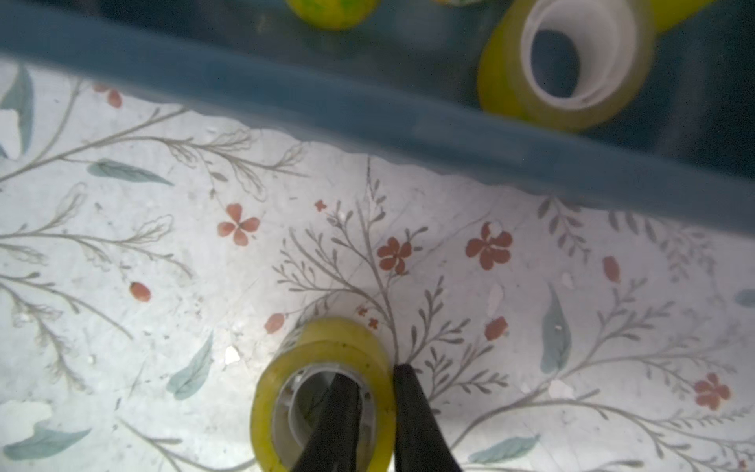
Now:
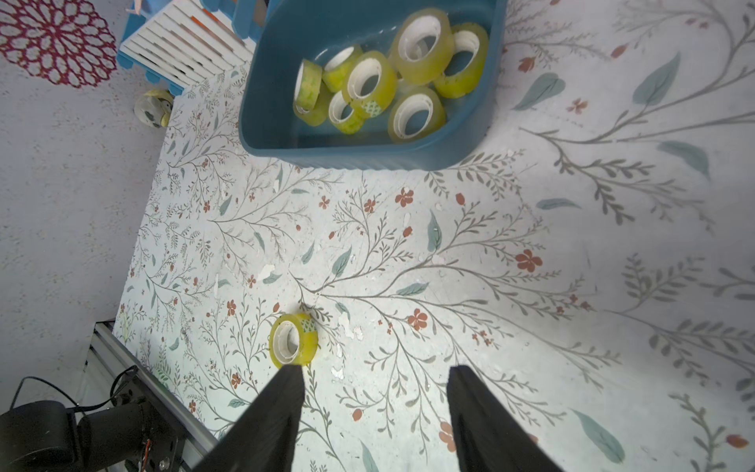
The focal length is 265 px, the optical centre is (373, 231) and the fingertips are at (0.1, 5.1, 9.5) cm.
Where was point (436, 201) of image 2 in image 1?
[563, 268]
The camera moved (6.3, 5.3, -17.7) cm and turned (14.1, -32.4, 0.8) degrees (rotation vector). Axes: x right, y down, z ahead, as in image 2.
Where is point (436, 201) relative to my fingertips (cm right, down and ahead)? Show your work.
Match in image 1: (563, 268)
Lens distortion: small
Corrected for the turn = (563, 268) rotated by (-14.1, 32.4, -0.8) degrees = (1114, 431)
Shift in x = 1114 - 436 = 678 px
Pixels from centre = 1114 - 373 = 741 px
Depth = (focal length · move right - pixels from centre · move ahead) / shift = (265 · 6.3 - 741 · (-17.7)) / 678 = (1669.5 - (-13115.7)) / 678 = 14785.2 / 678 = 21.8 cm
Right of the camera ≈ 5.2 cm
Down from the camera ≈ -2.3 cm
From the fingertips = (right, down, depth) - fingertips = (5.2, -2.3, 21.8) - (0.1, 5.1, 9.5) = (5.1, -7.4, 12.3) cm
Between the fingers? no
